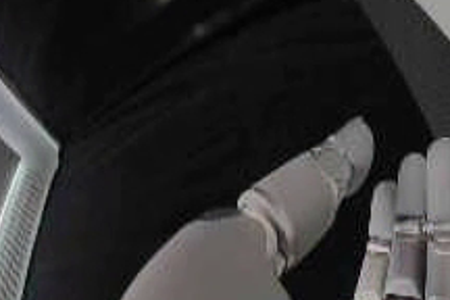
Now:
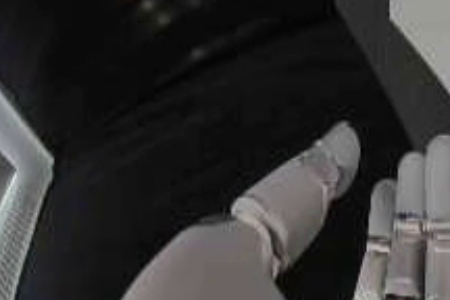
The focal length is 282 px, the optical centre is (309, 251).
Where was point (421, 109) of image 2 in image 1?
[431, 74]
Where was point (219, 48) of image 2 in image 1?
[222, 25]
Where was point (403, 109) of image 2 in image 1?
[410, 75]
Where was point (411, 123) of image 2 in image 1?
[420, 91]
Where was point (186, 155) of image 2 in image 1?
[191, 133]
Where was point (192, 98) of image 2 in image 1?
[196, 76]
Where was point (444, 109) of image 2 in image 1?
out of view
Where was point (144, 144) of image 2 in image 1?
[149, 125]
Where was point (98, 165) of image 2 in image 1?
[104, 149]
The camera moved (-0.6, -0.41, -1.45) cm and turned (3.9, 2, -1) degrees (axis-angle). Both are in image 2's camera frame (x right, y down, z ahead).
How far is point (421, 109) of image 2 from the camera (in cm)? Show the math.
Match in image 1: (431, 74)
Lens distortion: too large to triangulate
Depth by eye ~ 35.3 cm
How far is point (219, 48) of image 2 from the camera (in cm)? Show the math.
Match in image 1: (222, 25)
Lens distortion: too large to triangulate
Depth by eye ~ 119.4 cm
